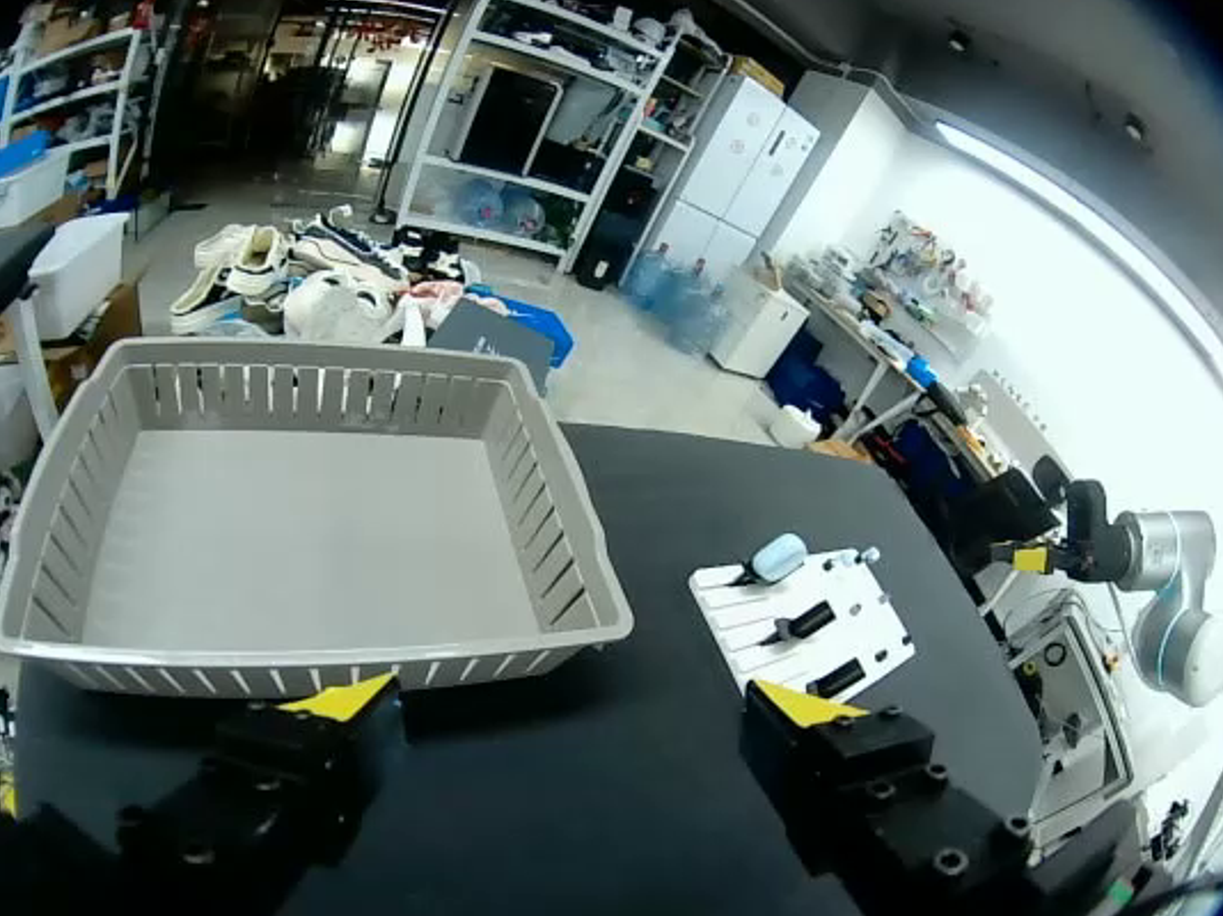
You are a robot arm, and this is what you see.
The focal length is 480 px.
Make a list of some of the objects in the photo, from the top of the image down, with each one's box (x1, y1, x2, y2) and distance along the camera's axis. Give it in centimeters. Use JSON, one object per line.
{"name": "white refrigerator", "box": [641, 76, 818, 282], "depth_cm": 250.9}
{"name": "white shoe", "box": [192, 224, 254, 268], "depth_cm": 76.1}
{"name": "white shoe", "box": [227, 227, 289, 295], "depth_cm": 65.4}
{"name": "clear water bottle", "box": [621, 243, 671, 311], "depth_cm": 304.7}
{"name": "white shoe", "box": [169, 263, 240, 334], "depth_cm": 65.7}
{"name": "white cabinet", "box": [710, 270, 808, 378], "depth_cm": 266.2}
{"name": "white slotted board", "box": [689, 550, 914, 701], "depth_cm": 44.6}

